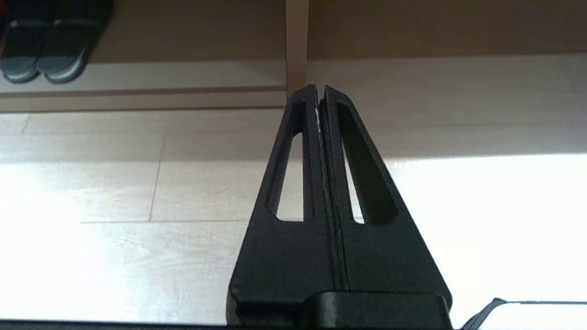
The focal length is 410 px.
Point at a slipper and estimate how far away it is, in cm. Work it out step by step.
Position in the image: (84, 9)
Edge pixels: (53, 23), (95, 44)
Apparent size = sqrt((95 - 53)**2 + (44 - 23)**2) = 47 px
True size ~ 10.4 cm
Distance from the camera = focal length * true size / apparent size = 410 * 10.4 / 47 = 90.7 cm
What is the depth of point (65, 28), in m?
0.88
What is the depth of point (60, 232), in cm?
74.2
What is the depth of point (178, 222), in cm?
75.0
